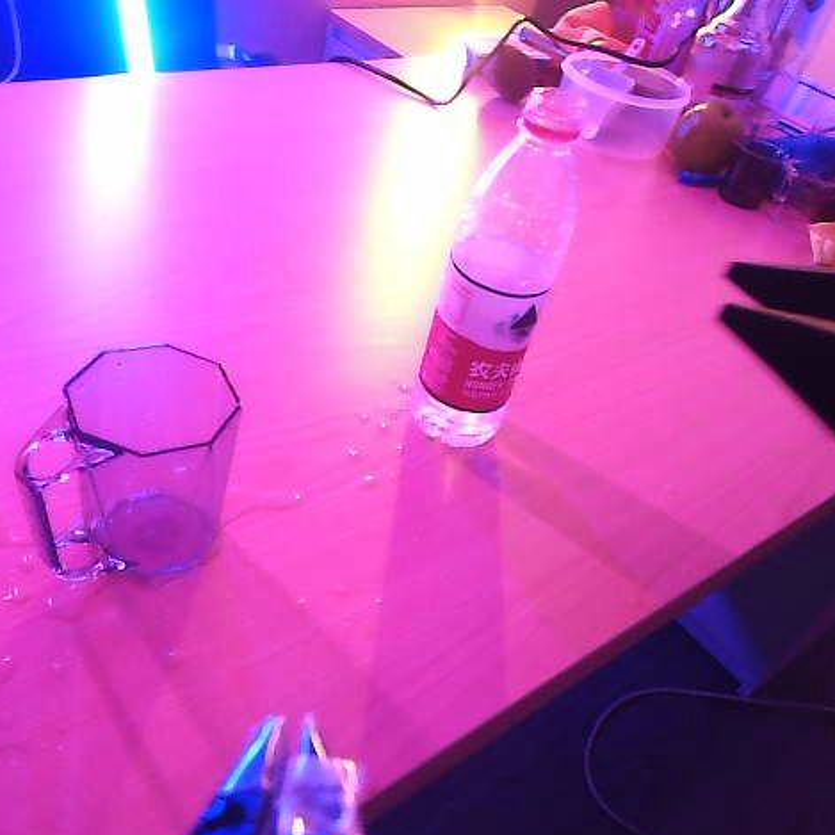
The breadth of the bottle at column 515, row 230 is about 65mm.
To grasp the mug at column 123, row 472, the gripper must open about 98mm.
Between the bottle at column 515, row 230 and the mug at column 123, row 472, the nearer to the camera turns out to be the mug.
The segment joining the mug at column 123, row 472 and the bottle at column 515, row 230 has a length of 253mm.
